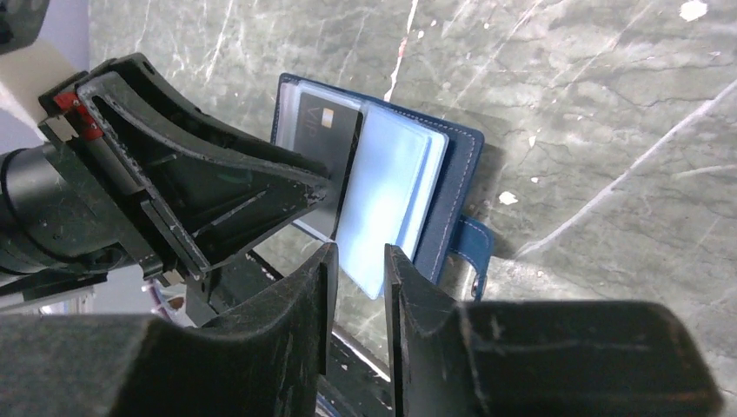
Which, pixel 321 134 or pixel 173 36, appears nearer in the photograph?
pixel 321 134

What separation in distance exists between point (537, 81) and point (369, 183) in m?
0.101

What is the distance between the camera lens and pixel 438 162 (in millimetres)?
180

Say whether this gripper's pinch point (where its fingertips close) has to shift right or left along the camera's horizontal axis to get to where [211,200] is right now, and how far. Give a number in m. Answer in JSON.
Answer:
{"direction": "left", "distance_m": 0.078}

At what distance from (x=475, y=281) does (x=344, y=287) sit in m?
0.099

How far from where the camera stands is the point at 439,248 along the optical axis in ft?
0.623

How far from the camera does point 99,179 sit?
0.160m

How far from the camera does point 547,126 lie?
16.5cm

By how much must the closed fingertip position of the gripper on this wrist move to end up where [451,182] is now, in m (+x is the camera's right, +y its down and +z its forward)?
(0.043, -0.030, 0.034)

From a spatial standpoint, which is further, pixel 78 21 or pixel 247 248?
pixel 78 21

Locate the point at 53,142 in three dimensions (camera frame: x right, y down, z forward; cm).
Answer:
(-12.9, -2.6, 14.9)

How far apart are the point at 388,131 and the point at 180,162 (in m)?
0.104

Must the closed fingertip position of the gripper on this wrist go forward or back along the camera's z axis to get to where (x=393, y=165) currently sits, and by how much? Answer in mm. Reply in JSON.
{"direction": "forward", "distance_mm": 53}

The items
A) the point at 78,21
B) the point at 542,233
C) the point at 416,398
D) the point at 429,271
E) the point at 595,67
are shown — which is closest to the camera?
the point at 416,398

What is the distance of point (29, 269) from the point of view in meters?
0.183

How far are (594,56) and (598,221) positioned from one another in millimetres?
68

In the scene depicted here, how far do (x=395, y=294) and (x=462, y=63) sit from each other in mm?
135

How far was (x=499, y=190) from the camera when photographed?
0.600 ft

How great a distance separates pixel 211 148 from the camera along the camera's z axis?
179mm

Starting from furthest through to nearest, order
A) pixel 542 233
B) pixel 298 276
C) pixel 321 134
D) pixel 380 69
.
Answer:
1. pixel 321 134
2. pixel 380 69
3. pixel 542 233
4. pixel 298 276

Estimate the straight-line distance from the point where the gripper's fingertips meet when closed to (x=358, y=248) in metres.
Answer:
0.083

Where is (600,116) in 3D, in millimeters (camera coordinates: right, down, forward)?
(92, -37, 153)

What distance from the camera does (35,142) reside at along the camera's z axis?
20.54 inches

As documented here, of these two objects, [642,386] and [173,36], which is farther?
[173,36]

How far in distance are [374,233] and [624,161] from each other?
4.97 inches

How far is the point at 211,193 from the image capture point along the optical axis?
0.190 m

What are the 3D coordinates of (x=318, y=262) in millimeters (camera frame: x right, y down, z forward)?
(-18, 18, 121)
